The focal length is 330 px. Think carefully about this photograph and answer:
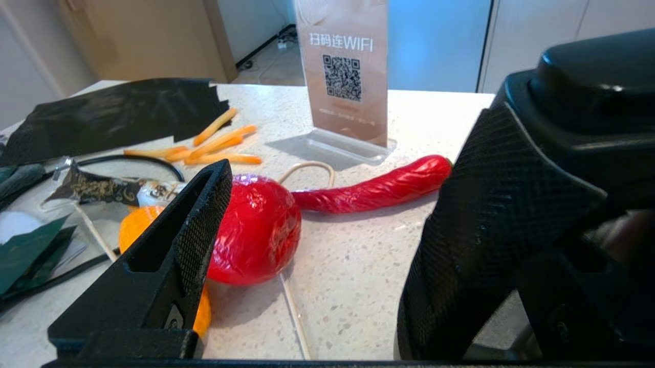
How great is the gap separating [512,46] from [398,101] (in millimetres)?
1305

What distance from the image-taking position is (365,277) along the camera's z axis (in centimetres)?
24.4

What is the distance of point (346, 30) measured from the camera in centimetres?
30.0

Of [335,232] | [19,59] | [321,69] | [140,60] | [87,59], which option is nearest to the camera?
[335,232]

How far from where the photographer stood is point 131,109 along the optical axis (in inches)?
20.42

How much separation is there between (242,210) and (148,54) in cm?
223.1

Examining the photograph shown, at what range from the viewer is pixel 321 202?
0.943ft

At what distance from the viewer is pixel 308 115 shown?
1.474ft

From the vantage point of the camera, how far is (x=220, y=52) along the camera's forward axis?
8.549 ft

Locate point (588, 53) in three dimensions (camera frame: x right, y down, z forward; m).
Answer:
(0.049, -0.026, 0.062)

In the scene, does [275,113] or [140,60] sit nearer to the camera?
[275,113]

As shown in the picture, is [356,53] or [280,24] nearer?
[356,53]

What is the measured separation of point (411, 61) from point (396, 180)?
1.474 metres

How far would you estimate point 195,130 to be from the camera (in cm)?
44.7

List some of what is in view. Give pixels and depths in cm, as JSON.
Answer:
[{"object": "red ball", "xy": [256, 229], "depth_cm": 20.4}, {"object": "WiFi sign", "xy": [342, 71], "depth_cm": 32.9}, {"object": "kettle", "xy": [589, 101], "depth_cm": 5.5}, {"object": "red chili", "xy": [378, 187], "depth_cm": 28.4}]

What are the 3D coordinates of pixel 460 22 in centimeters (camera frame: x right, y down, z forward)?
(57.1, -72.1, 140.8)

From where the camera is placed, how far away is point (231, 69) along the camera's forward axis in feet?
9.123

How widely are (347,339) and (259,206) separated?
10.2 cm
